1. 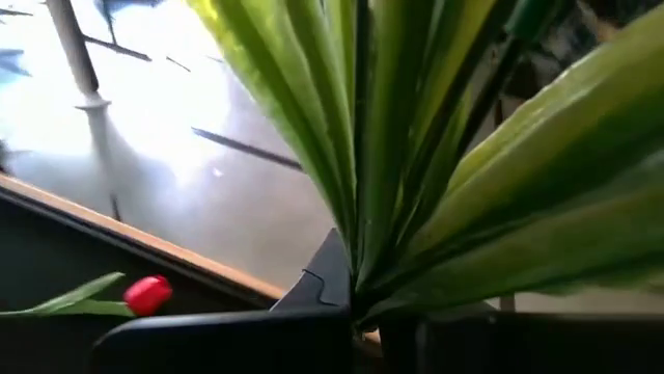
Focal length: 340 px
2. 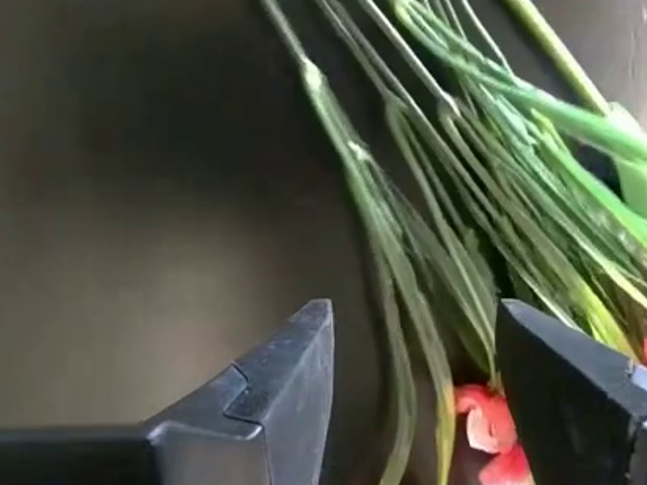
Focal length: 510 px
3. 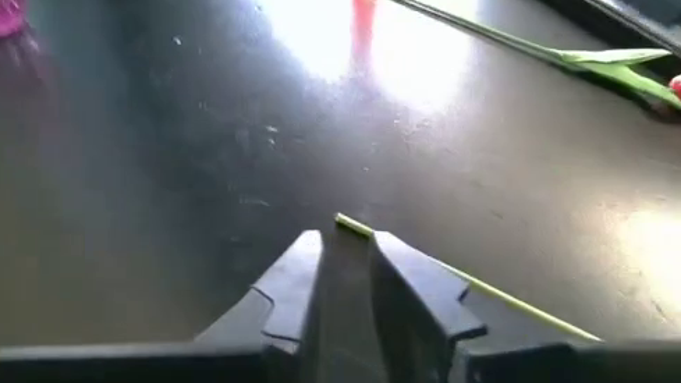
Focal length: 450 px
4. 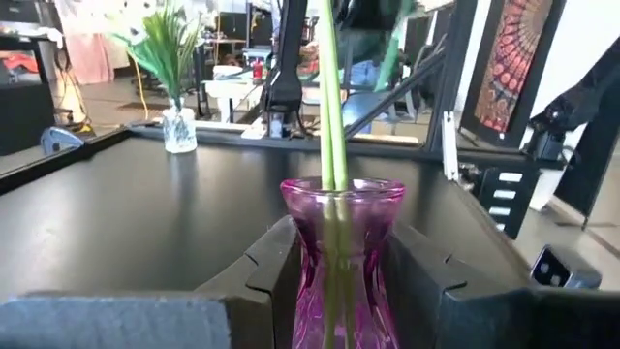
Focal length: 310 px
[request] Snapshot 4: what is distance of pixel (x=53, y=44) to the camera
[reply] 3.55 m
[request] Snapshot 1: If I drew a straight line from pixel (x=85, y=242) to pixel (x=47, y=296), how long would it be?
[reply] 0.08 m
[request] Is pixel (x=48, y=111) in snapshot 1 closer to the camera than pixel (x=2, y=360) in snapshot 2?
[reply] no
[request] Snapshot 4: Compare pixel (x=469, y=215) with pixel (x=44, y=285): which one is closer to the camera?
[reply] pixel (x=44, y=285)
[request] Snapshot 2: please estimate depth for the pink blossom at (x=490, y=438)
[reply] 0.16 m
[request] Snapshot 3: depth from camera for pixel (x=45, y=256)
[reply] 0.23 m
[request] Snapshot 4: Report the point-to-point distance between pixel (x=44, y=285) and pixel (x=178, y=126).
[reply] 0.41 m
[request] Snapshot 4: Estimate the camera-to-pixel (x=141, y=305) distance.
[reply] 0.03 m
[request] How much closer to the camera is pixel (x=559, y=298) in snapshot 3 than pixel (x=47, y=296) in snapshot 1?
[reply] 0.13 m
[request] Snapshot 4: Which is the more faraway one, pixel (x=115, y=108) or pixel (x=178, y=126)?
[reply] pixel (x=115, y=108)
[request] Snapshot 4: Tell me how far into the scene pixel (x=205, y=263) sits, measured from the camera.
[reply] 0.34 m
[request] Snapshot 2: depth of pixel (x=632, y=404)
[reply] 0.06 m
